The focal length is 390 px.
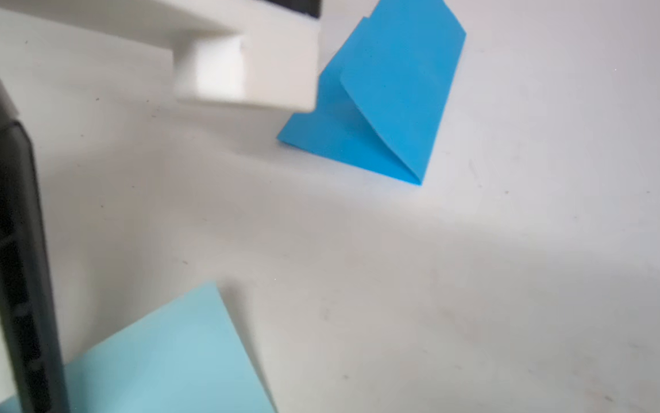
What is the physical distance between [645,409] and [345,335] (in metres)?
0.080

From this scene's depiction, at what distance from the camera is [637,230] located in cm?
16.1

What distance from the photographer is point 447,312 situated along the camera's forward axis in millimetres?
131

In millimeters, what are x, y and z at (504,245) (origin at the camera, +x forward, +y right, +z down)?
(151, 60, 14)

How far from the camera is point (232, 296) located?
125 mm

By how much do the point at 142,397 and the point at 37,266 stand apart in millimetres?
54

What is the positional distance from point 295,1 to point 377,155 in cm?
8.7

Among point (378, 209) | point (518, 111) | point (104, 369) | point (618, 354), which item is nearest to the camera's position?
point (104, 369)

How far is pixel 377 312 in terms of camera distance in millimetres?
128

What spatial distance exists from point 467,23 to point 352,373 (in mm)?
219

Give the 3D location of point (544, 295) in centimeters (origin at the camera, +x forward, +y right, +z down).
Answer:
(13.9, 6.7, 2.8)

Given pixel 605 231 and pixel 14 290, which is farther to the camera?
pixel 605 231

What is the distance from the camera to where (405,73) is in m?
0.179

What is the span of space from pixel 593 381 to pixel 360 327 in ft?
0.212

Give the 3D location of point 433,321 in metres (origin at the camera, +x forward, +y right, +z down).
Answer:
(0.128, 0.031, 0.034)

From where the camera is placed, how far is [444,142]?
0.186 metres

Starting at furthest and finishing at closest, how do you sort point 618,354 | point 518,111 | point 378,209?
point 518,111
point 378,209
point 618,354

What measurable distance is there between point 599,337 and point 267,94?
0.391ft

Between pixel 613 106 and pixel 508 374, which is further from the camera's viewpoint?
pixel 613 106

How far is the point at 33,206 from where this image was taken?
0.063 meters

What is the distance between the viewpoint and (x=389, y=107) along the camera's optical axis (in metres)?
0.162

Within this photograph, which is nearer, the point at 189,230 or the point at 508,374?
the point at 508,374

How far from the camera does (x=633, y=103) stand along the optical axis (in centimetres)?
21.4
